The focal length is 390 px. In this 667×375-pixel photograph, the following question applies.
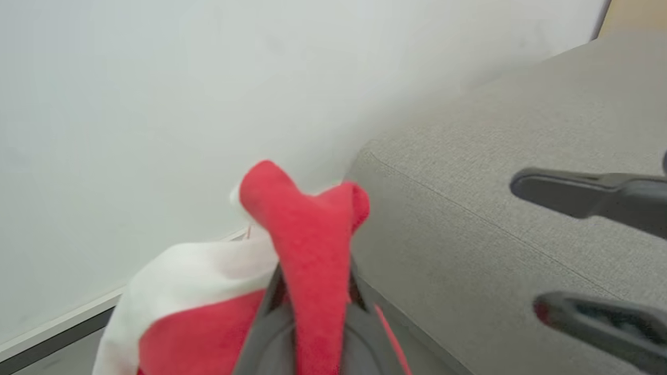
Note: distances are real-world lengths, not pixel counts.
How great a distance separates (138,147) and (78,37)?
0.586 ft

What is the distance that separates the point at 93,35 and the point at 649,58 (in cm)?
100.1

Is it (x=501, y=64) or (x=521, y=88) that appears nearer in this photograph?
(x=521, y=88)

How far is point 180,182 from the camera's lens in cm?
70.3

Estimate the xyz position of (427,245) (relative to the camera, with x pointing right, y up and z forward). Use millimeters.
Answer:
(129, -81, 540)

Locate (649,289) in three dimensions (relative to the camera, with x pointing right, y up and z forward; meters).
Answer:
(0.317, -0.103, 0.395)

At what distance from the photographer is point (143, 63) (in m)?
0.577

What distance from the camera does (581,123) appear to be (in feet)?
1.981

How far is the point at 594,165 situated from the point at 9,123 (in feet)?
2.525

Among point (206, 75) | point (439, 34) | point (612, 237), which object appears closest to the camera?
point (612, 237)

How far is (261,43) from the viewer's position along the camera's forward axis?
0.690 meters

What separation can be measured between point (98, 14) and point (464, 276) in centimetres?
59.4

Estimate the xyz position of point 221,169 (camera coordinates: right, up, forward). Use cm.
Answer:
(-21.8, 3.5, 75.0)

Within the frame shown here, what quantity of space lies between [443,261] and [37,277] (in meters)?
0.644

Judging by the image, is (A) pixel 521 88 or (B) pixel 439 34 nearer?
(A) pixel 521 88

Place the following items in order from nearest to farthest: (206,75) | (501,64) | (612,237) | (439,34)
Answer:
(612,237) → (206,75) → (439,34) → (501,64)

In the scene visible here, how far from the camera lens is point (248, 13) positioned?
0.651 m

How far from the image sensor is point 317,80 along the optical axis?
807 millimetres

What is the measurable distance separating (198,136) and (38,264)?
338 mm

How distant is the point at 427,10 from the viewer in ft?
3.018

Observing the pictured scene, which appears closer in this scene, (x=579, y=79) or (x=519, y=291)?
(x=519, y=291)

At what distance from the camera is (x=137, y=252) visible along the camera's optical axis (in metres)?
0.704

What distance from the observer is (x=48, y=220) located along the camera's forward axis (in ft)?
1.881
